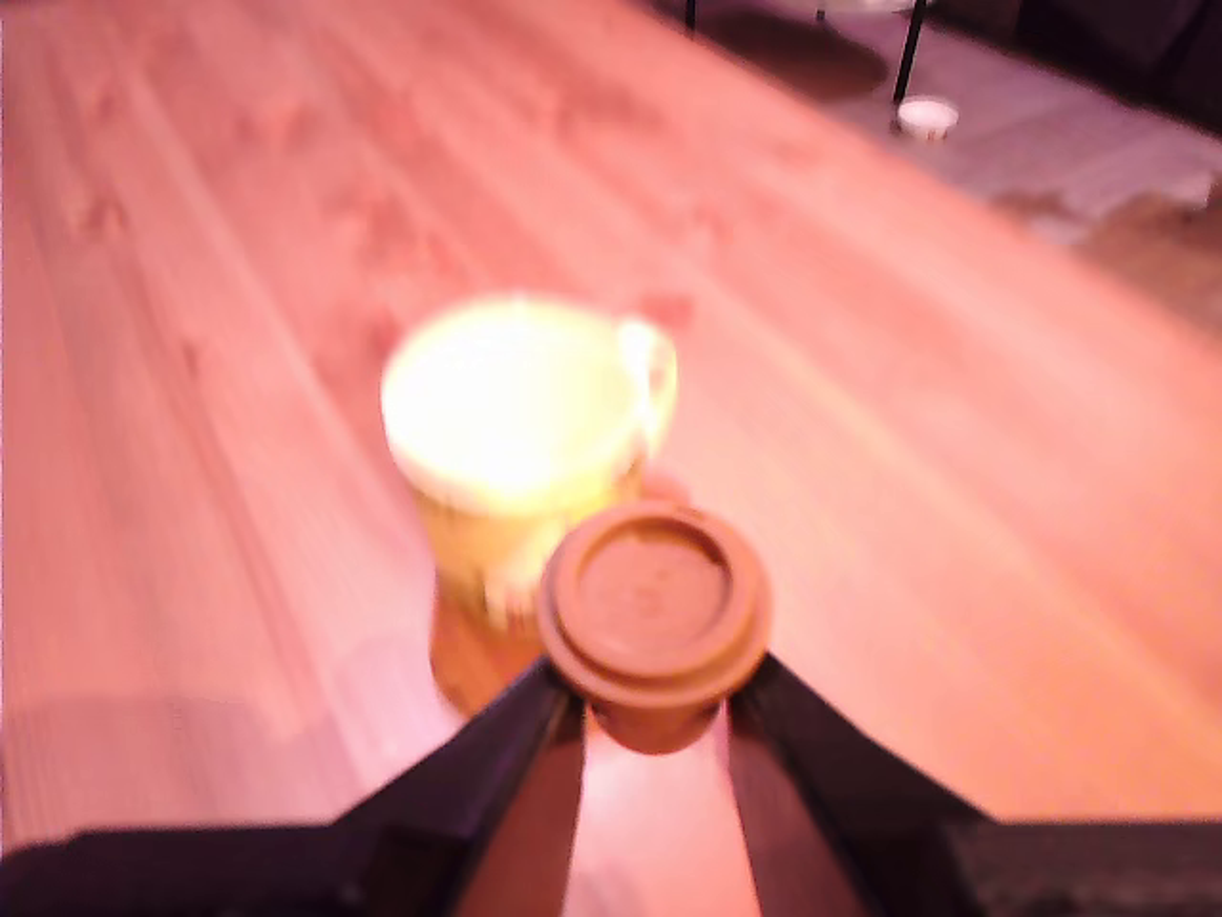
Query: Does the brown coffee capsule at (655, 602) measure wider than 4.7 centimetres across? (yes/no)
Result: no
Query: Need depth of the brown coffee capsule at (655, 602) from the camera. Use centimetres. Answer in a sentence.
Result: It's 9.8 centimetres away.
